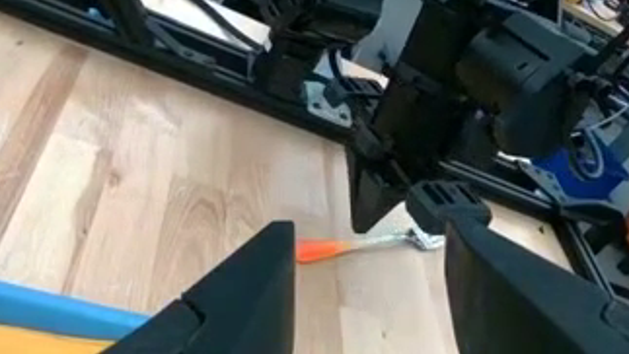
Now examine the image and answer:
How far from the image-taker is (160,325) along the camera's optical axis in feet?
0.23

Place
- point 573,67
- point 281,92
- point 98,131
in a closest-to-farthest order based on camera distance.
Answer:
point 573,67, point 98,131, point 281,92

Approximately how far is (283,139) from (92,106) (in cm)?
17.7

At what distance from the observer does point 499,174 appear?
724 millimetres

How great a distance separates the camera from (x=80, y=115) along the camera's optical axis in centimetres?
48.5

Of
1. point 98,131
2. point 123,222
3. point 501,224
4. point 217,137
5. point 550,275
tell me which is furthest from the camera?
point 501,224

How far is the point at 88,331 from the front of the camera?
1.131ft

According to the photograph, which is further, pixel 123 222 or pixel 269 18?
pixel 269 18

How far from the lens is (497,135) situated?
0.37m

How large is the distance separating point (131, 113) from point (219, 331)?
1.553ft

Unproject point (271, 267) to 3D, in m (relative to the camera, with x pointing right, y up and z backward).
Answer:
(-0.006, -0.012, -0.085)

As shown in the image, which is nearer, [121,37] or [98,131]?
[98,131]

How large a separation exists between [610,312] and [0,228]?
1.251 ft

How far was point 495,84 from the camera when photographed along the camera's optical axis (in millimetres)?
365

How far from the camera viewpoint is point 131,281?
401mm

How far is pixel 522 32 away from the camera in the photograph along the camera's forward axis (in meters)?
0.36

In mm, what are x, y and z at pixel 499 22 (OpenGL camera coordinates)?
(111, 94, -376)

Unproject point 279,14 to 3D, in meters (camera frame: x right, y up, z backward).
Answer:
(-0.032, 0.146, -0.556)

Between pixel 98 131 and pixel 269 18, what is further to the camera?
pixel 269 18

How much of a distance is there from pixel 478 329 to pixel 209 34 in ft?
1.89

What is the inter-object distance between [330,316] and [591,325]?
1.323ft

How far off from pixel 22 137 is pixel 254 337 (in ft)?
1.39

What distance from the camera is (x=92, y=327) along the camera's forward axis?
0.34 meters
